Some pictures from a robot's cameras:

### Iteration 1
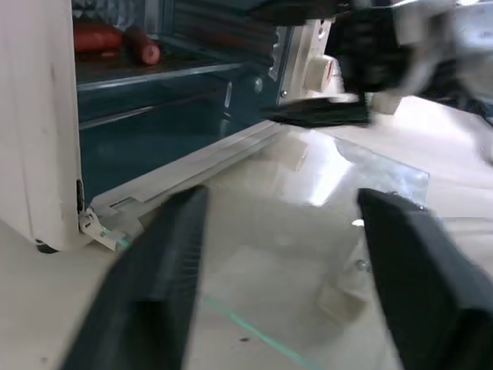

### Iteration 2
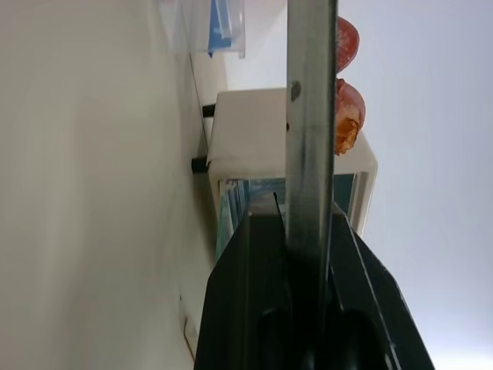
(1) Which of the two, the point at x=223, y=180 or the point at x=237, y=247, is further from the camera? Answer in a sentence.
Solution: I'd go with the point at x=223, y=180.
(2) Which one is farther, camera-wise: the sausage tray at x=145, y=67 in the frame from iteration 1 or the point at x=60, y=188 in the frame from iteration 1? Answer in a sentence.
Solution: The sausage tray at x=145, y=67 in the frame from iteration 1 is further.
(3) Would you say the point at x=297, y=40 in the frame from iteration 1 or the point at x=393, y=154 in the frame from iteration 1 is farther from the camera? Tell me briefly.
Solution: The point at x=393, y=154 in the frame from iteration 1.
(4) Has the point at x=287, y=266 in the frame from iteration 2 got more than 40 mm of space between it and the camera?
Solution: yes
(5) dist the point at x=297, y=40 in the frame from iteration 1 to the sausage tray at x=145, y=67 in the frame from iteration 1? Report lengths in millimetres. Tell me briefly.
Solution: Roughly 151 mm.
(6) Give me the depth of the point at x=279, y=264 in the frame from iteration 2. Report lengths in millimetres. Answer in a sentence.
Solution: It's roughly 62 mm from the lens.
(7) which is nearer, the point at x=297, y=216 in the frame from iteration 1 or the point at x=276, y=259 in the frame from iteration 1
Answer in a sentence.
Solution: The point at x=276, y=259 in the frame from iteration 1 is closer.
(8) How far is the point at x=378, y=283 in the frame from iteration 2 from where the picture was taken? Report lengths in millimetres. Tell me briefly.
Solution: Close to 62 mm.
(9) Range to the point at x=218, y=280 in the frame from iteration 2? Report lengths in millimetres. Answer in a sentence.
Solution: The point at x=218, y=280 in the frame from iteration 2 sits about 64 mm away.
